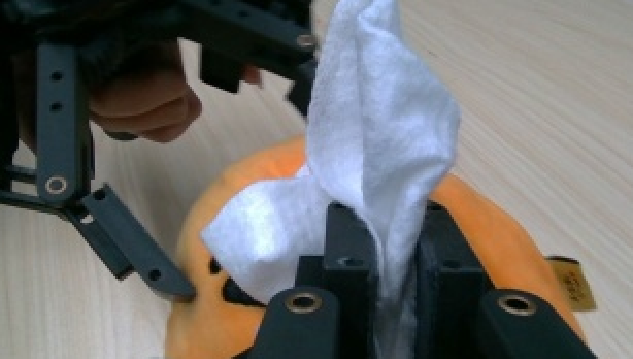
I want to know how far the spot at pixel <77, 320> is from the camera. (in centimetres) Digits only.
21.7

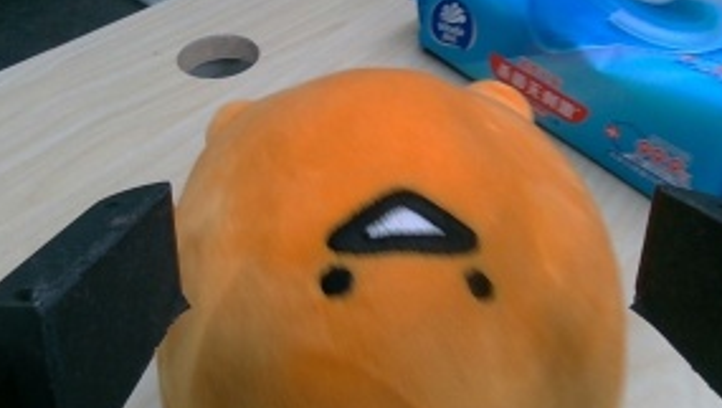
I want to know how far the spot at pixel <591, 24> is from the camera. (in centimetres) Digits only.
24.5

